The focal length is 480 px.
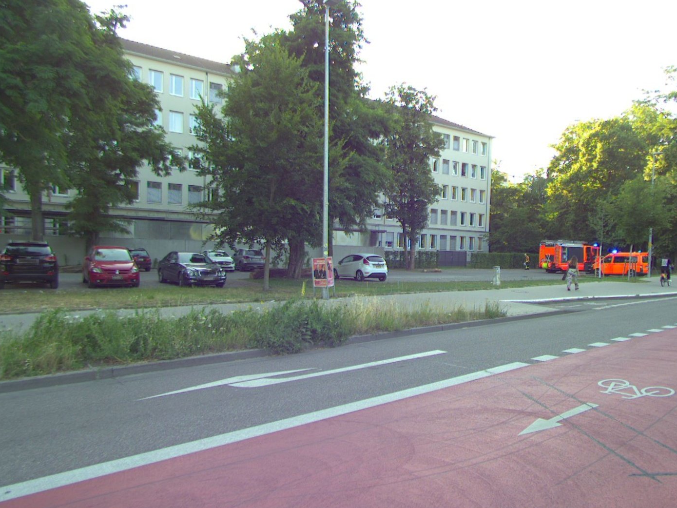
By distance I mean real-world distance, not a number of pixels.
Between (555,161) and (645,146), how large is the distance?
503 inches

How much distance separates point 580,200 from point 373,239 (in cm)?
2951

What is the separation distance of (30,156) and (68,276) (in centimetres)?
1018

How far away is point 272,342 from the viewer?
313 inches

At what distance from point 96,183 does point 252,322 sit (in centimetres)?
2424

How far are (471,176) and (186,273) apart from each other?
53116 mm

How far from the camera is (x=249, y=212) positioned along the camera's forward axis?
16.4 meters

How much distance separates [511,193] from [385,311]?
7183 centimetres

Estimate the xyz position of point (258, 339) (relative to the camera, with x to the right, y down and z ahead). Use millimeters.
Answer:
(-1340, 1389, 8199)

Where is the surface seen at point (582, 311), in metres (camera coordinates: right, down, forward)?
(7.27, 1.66, 14.09)

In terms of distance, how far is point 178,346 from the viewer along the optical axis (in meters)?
7.29

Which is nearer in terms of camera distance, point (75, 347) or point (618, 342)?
point (75, 347)

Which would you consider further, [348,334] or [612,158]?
[612,158]

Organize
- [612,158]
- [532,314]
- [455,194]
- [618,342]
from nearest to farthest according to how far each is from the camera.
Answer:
[618,342], [532,314], [612,158], [455,194]

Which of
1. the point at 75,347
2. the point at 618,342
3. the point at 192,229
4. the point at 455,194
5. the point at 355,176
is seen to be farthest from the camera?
the point at 455,194

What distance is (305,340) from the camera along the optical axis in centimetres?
836

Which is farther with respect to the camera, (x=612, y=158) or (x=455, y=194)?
(x=455, y=194)

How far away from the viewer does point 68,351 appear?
6.59 m

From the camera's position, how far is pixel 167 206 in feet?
147

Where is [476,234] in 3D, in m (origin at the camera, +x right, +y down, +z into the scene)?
(19.18, -2.58, 66.30)

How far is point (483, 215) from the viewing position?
67531 millimetres

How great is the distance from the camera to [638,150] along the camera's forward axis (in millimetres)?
54977

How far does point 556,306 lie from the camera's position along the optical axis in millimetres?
14589
